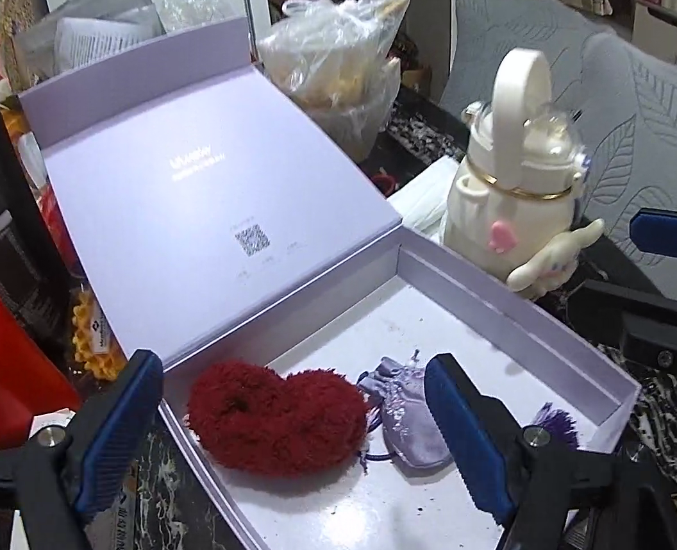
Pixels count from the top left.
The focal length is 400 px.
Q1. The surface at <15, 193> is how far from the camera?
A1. 8.3 inches

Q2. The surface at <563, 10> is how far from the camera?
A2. 22.6 inches

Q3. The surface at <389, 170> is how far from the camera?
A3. 18.4 inches

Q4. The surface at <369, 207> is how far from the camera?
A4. 11.8 inches

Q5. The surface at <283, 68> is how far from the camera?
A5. 13.6 inches

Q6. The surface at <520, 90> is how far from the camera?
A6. 7.2 inches

